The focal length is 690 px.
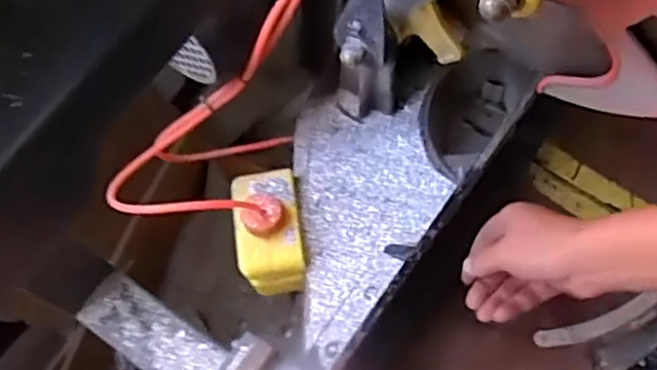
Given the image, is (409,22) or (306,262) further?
(306,262)

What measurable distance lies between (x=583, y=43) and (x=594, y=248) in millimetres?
147

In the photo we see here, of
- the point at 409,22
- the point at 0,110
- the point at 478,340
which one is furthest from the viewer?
the point at 478,340

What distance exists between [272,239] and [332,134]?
13.0 centimetres

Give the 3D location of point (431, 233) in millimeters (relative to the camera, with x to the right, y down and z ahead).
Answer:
(85, 40, 572)

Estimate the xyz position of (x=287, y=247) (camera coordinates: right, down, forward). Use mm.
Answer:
(-37, 57, 632)

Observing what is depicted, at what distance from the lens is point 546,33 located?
1.688 ft

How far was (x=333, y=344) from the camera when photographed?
600 mm

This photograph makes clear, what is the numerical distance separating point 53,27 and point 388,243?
18.94 inches

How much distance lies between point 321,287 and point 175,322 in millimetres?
151

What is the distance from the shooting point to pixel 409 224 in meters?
0.631

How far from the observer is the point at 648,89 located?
46.2cm

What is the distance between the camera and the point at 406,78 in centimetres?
68.9

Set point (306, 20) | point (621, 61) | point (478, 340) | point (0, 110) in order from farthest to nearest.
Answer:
point (306, 20)
point (478, 340)
point (621, 61)
point (0, 110)

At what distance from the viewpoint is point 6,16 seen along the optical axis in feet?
0.598

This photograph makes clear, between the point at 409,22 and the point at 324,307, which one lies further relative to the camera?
the point at 324,307

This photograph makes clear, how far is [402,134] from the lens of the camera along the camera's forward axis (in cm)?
66.3

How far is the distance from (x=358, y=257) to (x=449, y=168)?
118 mm

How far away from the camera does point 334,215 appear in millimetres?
663

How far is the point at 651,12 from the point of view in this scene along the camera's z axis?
15.95 inches

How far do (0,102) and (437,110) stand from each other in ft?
1.828

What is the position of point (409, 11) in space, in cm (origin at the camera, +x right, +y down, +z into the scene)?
(6.3, -13.5, 54.2)
